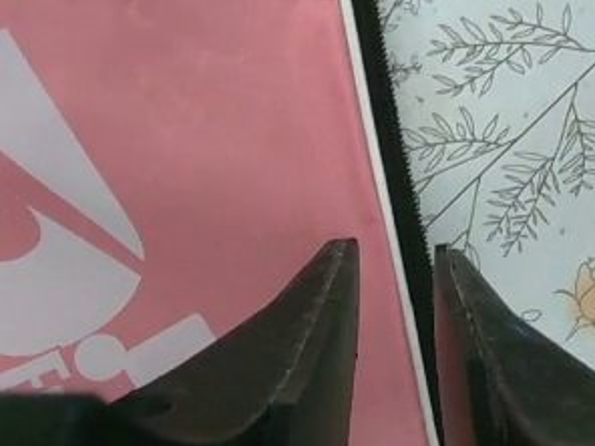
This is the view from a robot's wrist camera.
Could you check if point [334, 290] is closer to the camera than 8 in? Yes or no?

yes

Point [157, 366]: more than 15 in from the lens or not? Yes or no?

no

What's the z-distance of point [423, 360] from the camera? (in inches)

approximately 8.6 in

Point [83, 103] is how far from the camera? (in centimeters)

approximately 20.0 cm

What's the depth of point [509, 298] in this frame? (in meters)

approximately 0.232 m

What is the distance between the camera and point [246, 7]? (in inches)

approximately 7.9 in

